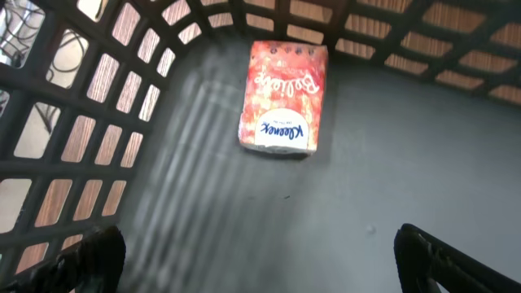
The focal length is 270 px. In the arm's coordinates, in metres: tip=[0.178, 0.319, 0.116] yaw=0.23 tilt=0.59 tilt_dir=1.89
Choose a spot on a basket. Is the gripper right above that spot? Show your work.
Basket: at (241, 220)
Where the gripper would land: (267, 211)
Offset right in the image ≈ -0.019 m
Offset up in the image ≈ -0.008 m
Image right, in the arm's axes = (cos(yaw), sin(yaw)) = (cos(0.23), sin(0.23)) = (0.974, 0.228)
Image up, in the arm's axes = (-sin(yaw), cos(yaw)) = (-0.228, 0.974)
Move = offset right × image right + offset up × image up = -0.019 × (0.974, 0.228) + (-0.008) × (-0.228, 0.974) = (-0.017, -0.012) m
Goal = tip + move = (0.178, 0.319) + (-0.017, -0.012) = (0.161, 0.307) m
Length of the move = √((-0.017)² + (-0.012)²) = 0.021 m
Lined up (within 0.02 m)? 0.021 ≥ 0.02, so no
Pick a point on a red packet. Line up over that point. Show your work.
Red packet: at (279, 124)
Where the gripper would land: (267, 211)
Offset right in the image ≈ 0.008 m
Offset up in the image ≈ 0.059 m
Image right, in the arm's axes = (cos(yaw), sin(yaw)) = (cos(0.23), sin(0.23)) = (0.974, 0.228)
Image up, in the arm's axes = (-sin(yaw), cos(yaw)) = (-0.228, 0.974)
Move = offset right × image right + offset up × image up = 0.008 × (0.974, 0.228) + 0.059 × (-0.228, 0.974) = (-0.006, 0.059) m
Goal = tip + move = (0.178, 0.319) + (-0.006, 0.059) = (0.172, 0.378) m
Length of the move = √((-0.006)² + 0.059²) = 0.059 m
Lined up to begin with (within 0.02 m)? 0.059 ≥ 0.02, so no
